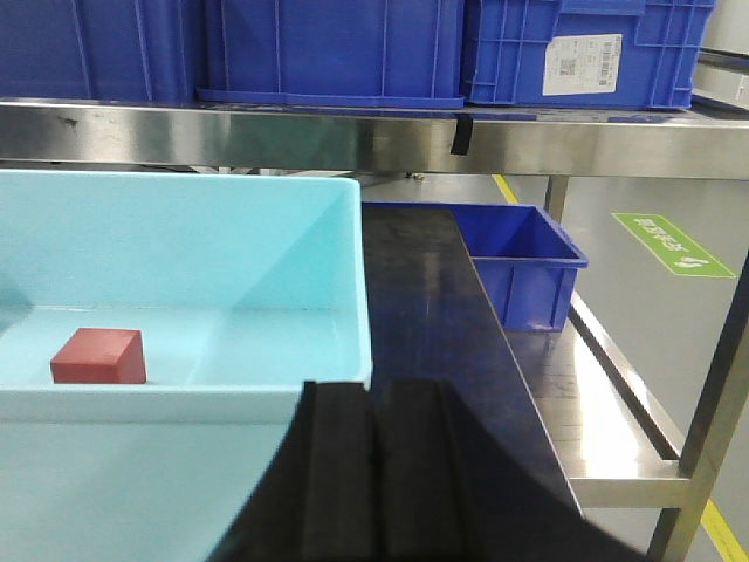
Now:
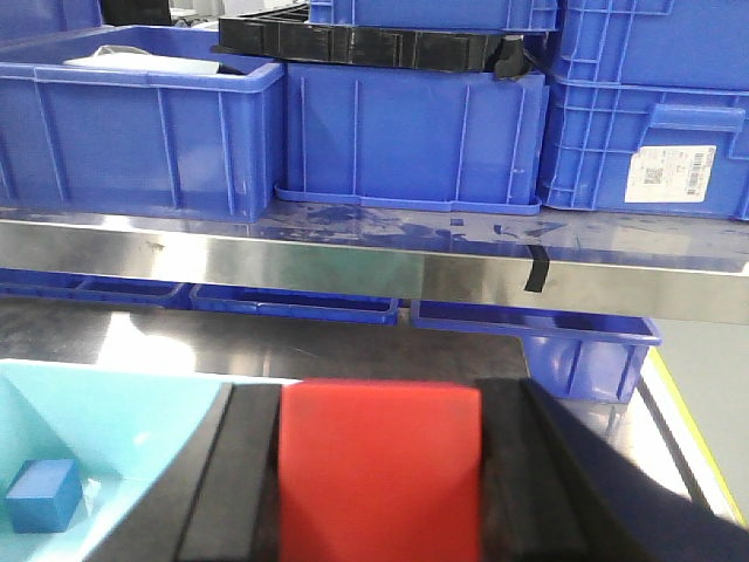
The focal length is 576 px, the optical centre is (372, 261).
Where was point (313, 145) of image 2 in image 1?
[234, 40]
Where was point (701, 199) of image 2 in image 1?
[612, 90]
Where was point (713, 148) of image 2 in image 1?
[619, 36]
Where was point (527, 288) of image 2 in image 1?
[453, 151]
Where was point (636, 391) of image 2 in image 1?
[568, 321]
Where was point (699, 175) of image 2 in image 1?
[609, 64]
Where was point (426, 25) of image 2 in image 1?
out of view
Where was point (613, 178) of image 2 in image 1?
[531, 71]
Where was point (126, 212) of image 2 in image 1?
[37, 96]
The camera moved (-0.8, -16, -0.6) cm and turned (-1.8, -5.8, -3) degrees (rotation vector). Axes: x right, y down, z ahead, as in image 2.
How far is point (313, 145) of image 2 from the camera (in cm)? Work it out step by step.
In image 1: (234, 40)
Lens distortion: small
Corrected for the turn = (234, 40) rotated by (1.8, 5.8, 3) degrees = (305, 18)
Shift in y = 18 - 145 = -127 px
Pixels from centre = 18 - 261 = -243 px
Depth = (focal length · move down - pixels from centre · move ahead) / shift = (576 · (-16) - (-243) · (-0.6)) / (-127) = (-9216 - 145.8) / (-127) = -9361.8 / (-127) = 73.7 cm
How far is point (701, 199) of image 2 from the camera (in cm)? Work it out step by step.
In image 1: (612, 90)
Lens distortion: small
Corrected for the turn = (612, 90) rotated by (1.8, 5.8, 3) degrees = (696, 76)
Shift in y = 76 - 199 = -123 px
Pixels from centre = 76 - 261 = -185 px
Depth = (focal length · move down - pixels from centre · move ahead) / shift = (576 · (-16) - (-185) · (-0.6)) / (-123) = (-9216 - 111) / (-123) = -9327 / (-123) = 75.8 cm
